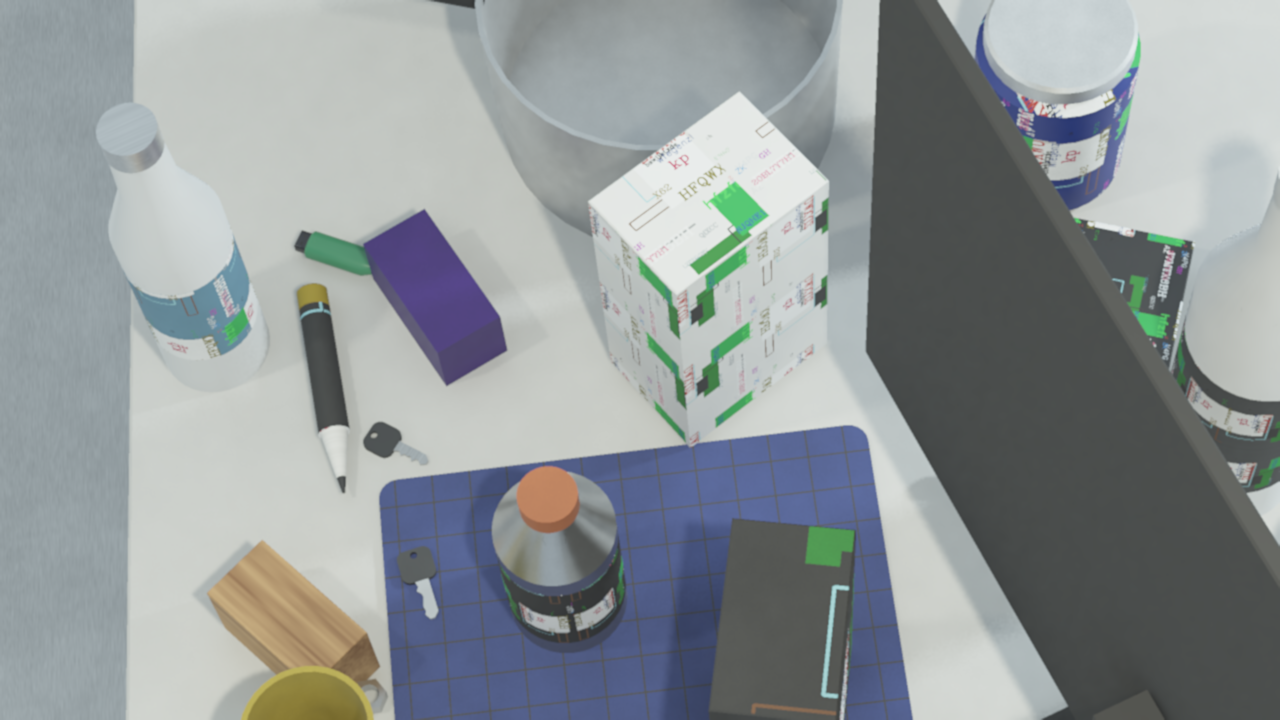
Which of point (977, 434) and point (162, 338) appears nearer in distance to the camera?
point (977, 434)

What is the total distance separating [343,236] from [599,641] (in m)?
0.291

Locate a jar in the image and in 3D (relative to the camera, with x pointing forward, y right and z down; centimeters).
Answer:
(1065, 84), at (145.5, 22.2, -14.4)

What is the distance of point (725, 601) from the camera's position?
1.298 m

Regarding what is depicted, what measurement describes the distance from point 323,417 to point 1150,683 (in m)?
0.545

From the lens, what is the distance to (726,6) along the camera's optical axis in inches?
64.45

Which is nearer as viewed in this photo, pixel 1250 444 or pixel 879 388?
pixel 1250 444

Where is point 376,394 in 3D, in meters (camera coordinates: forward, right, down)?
(1.540, -0.146, 0.019)

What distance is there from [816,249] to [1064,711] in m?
0.268

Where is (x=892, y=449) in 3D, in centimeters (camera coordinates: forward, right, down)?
(150.8, 13.7, 4.8)

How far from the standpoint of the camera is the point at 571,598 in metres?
1.396

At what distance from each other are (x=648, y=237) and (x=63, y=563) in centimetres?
109.6

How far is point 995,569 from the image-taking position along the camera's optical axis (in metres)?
1.309

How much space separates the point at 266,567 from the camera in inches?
56.76

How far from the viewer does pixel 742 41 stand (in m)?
1.626

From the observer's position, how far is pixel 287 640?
1.423 meters

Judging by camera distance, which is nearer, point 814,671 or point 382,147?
point 814,671

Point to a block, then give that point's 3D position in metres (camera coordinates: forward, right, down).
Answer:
(435,297), at (1.518, -0.111, -0.034)

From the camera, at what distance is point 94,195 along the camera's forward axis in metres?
2.481
